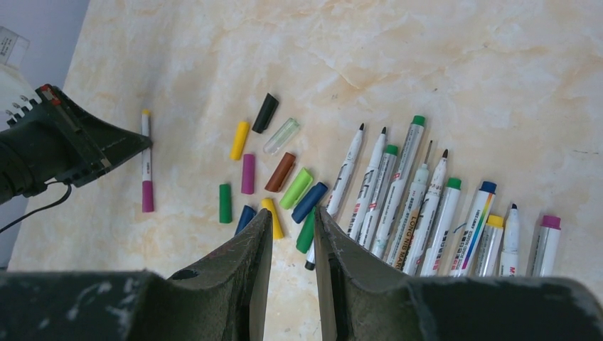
If you measured from the camera, would the loose pen caps at (247, 173) or the surface at (146, 20) be closer? the loose pen caps at (247, 173)
What is the depth value of the surface at (562, 109)? I need it in mm. 203 mm
The surface at (71, 40) farther than the surface at (303, 263) by? I need it in mm. 310 mm
Check: the surface at (500, 187) nearer than 100 mm to camera? nope
What's the camera's distance to the surface at (379, 147)? I need it in mm. 254 mm
Work out how far the surface at (487, 187) is from the camera's viewpoint. I need it in mm. 212 mm
